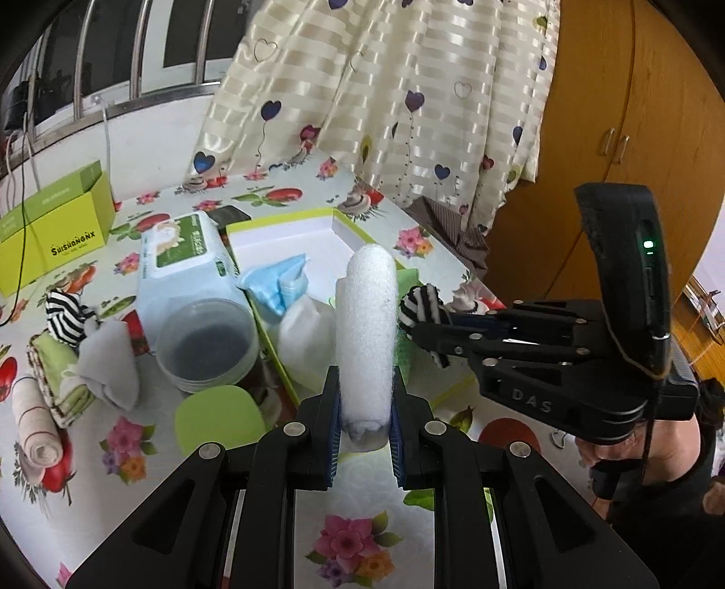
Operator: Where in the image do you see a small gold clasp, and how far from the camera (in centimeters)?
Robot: I can't find the small gold clasp in this picture.
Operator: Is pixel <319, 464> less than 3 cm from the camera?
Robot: no
